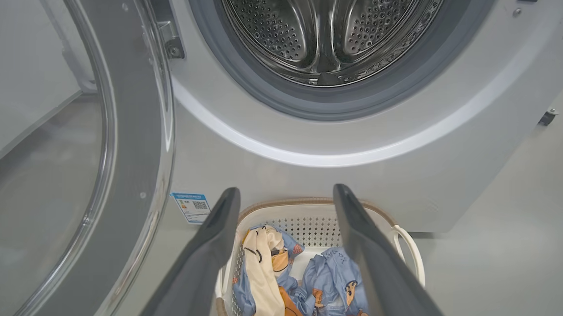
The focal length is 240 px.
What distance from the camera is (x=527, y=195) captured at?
60.5cm

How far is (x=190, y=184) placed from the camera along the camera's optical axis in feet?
1.46

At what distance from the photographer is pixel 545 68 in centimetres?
27.1

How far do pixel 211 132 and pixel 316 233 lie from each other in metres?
0.29

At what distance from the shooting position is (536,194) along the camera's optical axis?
0.61 metres

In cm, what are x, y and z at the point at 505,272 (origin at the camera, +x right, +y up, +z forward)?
(45.5, -23.2, 46.4)

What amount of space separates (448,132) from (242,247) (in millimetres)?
363

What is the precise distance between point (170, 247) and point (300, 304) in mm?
311

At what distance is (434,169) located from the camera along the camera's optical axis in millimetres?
383

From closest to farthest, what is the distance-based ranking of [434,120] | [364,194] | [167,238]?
[434,120]
[364,194]
[167,238]

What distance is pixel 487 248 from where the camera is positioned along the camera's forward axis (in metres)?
0.50

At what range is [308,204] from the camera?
43.5cm

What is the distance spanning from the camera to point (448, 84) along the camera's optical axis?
31.3 centimetres

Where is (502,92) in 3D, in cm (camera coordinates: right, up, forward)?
(27.5, 8.2, 29.4)

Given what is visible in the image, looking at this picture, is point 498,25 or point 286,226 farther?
point 286,226

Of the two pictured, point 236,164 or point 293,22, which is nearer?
point 236,164

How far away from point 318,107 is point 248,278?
10.60 inches

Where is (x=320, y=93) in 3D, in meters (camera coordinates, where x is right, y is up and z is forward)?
(0.054, 0.091, 0.344)

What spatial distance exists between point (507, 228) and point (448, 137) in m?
0.40

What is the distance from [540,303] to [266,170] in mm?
573

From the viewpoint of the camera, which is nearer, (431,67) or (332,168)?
(431,67)

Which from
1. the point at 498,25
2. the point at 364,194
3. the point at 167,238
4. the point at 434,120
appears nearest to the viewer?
the point at 498,25

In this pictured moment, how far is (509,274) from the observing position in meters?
0.46
